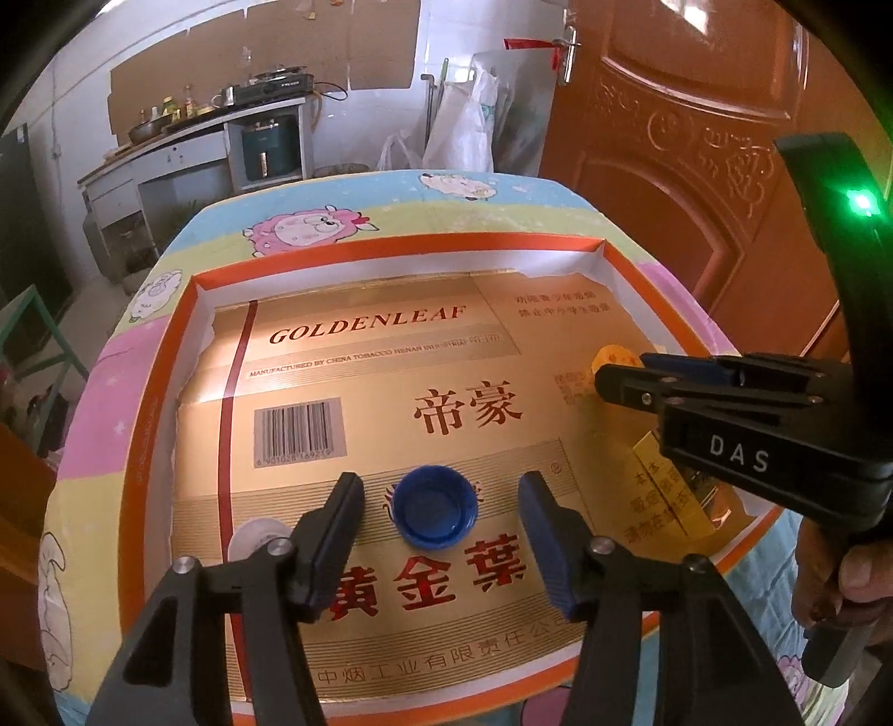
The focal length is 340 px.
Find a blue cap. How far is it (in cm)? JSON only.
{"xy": [435, 505], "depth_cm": 12.1}
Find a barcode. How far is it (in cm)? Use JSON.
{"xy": [298, 431], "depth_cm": 13.8}
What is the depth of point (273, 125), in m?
0.994
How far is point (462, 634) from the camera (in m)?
0.099
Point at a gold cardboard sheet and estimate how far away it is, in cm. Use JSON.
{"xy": [390, 391], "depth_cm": 15.7}
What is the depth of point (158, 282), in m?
0.220
